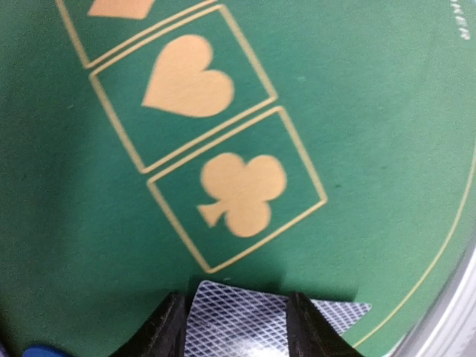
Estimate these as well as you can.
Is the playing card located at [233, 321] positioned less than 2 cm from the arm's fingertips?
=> yes
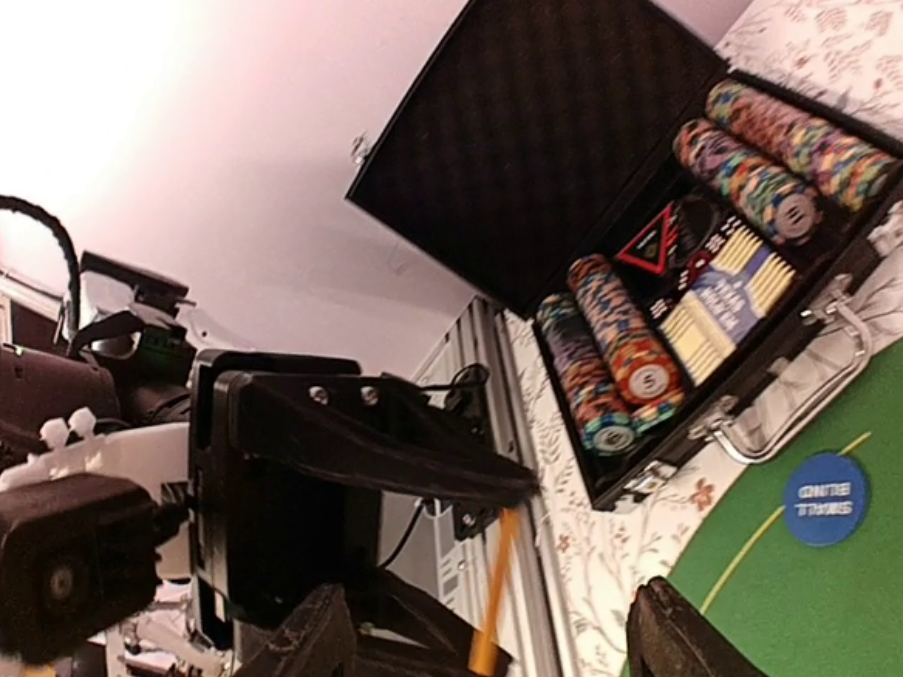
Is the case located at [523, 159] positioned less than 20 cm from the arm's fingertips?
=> no
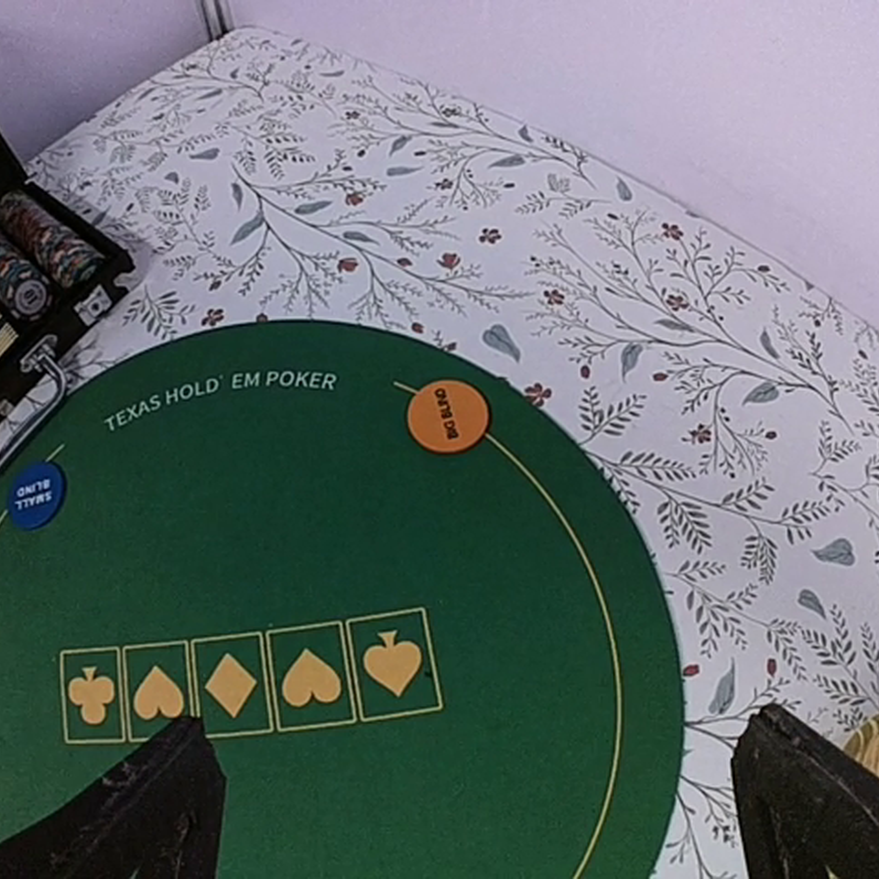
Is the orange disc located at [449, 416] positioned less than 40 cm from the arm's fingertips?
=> yes
